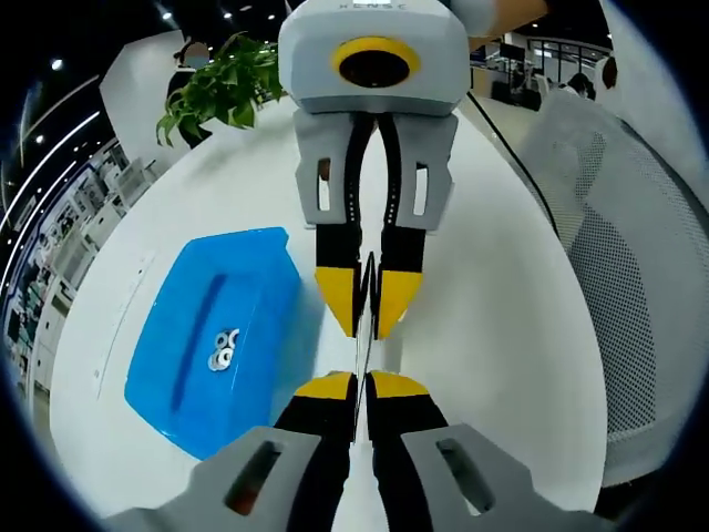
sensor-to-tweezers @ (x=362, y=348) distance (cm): 15.4
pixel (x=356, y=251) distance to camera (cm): 12.0
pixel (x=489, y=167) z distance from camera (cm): 28.1
